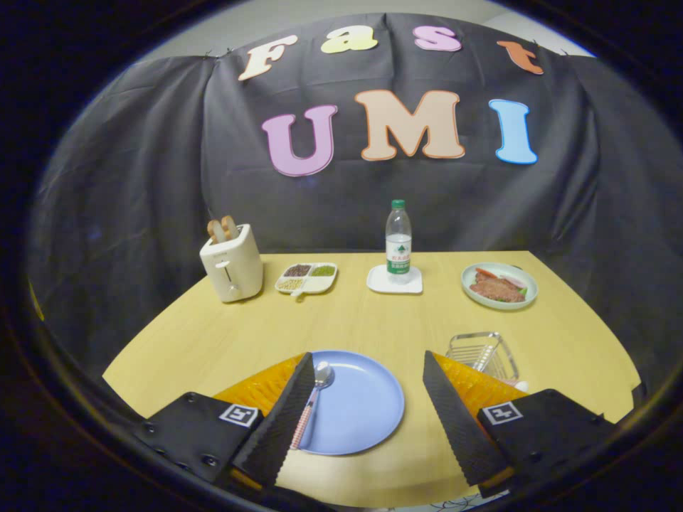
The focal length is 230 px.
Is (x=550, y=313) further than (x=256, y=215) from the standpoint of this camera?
No

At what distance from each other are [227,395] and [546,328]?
0.52 meters

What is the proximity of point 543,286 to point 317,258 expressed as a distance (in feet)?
2.32

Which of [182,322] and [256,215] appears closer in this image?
[182,322]

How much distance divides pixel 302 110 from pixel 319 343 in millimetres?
858

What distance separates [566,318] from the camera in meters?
0.30

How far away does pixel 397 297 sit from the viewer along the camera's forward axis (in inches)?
20.50

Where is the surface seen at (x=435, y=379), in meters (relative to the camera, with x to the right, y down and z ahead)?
(0.050, 0.079, 0.105)

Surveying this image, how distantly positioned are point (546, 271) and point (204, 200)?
1.41 m

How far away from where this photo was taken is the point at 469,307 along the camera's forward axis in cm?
43.5

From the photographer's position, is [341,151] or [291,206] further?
[291,206]

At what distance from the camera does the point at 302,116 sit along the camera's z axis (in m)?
0.70

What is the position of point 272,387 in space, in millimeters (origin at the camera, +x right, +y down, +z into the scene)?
(-37, 72, 94)

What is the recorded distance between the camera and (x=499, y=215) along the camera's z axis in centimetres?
67.7

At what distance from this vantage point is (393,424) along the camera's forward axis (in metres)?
0.21

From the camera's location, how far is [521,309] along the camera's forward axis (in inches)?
15.11

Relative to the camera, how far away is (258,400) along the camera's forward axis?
0.08 metres

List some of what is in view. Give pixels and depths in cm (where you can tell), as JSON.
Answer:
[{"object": "wire holder", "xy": [482, 353]}, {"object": "white coaster", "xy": [395, 281], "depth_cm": 56.6}, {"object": "water bottle", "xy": [398, 245]}, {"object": "spoon", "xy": [313, 398]}, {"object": "toaster", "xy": [233, 264], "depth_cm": 52.5}, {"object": "table", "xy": [377, 321], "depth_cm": 45.1}]
